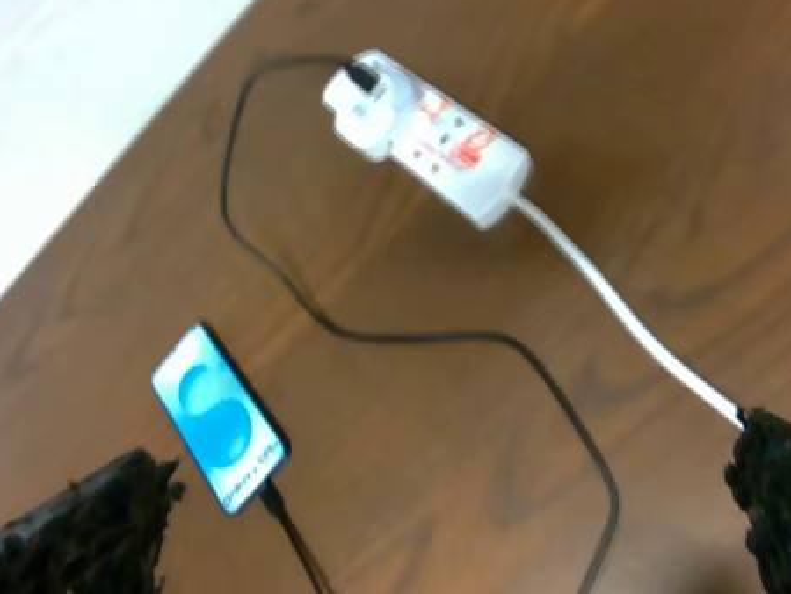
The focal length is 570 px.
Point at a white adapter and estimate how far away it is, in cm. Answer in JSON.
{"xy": [403, 122], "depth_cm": 44.7}
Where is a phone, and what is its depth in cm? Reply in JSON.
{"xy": [234, 438], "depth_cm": 45.8}
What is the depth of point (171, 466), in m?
0.482
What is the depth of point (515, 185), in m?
0.418
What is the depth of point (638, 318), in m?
0.369
